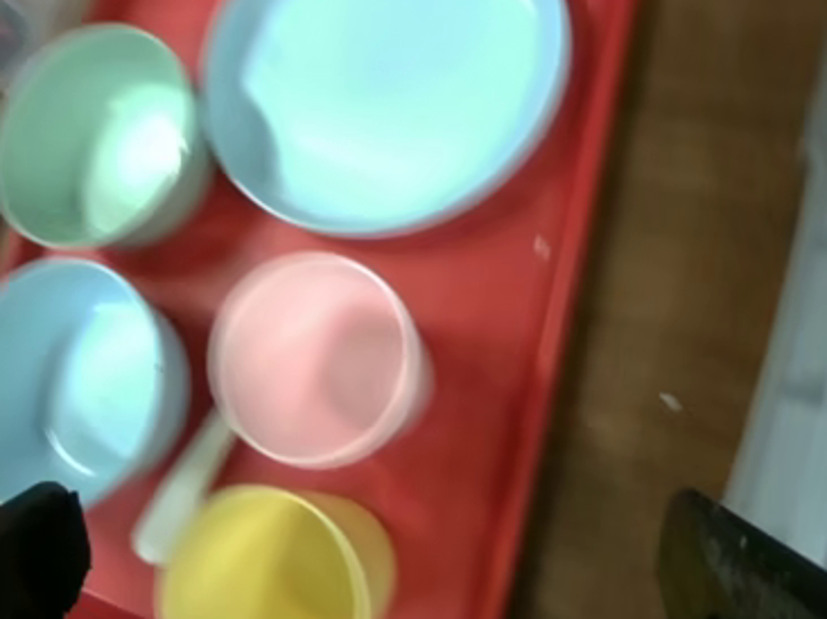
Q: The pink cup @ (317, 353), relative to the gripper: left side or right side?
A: Hmm, left.
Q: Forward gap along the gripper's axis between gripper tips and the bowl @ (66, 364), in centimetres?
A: 25.8 centimetres ahead.
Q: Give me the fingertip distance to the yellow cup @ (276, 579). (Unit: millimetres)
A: Looks like 254 millimetres.
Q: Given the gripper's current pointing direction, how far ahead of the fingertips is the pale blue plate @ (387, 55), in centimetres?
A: About 31.4 centimetres, forward only.
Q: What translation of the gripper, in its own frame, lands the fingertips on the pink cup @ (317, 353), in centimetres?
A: Shift 1.8 centimetres left, 7.5 centimetres down and 15.9 centimetres forward.
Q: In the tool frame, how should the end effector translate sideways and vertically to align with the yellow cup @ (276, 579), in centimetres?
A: Shift 3.9 centimetres left and 19.2 centimetres down.
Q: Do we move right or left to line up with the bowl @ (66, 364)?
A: Should be left.
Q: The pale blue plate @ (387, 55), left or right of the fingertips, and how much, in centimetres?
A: Around 1.0 centimetres right.
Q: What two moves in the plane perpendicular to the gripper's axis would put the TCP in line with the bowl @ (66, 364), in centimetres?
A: To center the bowl @ (66, 364) on the tool axis, the gripper moves 16.0 centimetres left and 14.5 centimetres down.
